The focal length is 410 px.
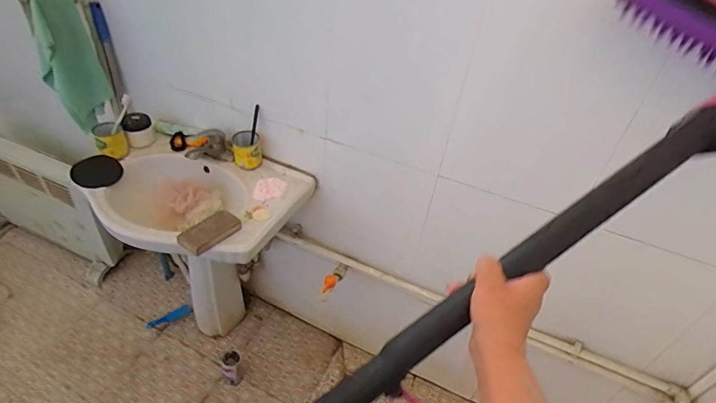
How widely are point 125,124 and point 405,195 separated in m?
0.887

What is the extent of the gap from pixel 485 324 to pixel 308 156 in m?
0.864

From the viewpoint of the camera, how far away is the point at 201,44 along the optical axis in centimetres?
129.4

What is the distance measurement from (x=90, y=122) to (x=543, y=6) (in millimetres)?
1366

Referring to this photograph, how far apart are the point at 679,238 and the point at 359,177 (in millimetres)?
725

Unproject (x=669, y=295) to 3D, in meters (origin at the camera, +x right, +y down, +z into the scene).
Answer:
(0.691, 0.208, 0.950)

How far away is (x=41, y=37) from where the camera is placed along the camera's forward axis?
3.380 ft

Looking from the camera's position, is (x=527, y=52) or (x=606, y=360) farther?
(x=606, y=360)

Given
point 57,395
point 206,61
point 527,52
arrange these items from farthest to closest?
point 57,395 > point 206,61 > point 527,52

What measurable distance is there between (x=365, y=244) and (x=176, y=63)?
83.2cm

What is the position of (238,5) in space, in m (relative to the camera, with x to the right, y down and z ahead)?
(-0.378, -0.617, 1.280)

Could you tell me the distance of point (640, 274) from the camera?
96.5 cm

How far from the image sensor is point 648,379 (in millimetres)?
1082

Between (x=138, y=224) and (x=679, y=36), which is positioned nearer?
(x=679, y=36)

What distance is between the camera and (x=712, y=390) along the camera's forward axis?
3.205ft

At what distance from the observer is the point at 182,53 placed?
128.0 centimetres

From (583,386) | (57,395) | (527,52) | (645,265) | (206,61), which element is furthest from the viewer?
(57,395)

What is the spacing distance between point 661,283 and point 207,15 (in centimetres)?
140.3

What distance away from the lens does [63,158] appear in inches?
90.94

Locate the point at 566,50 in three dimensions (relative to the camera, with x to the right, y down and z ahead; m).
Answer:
(0.432, -0.314, 0.874)

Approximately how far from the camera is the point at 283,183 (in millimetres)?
1169

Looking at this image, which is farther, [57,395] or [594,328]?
[57,395]

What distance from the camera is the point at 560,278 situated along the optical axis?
1.063 m
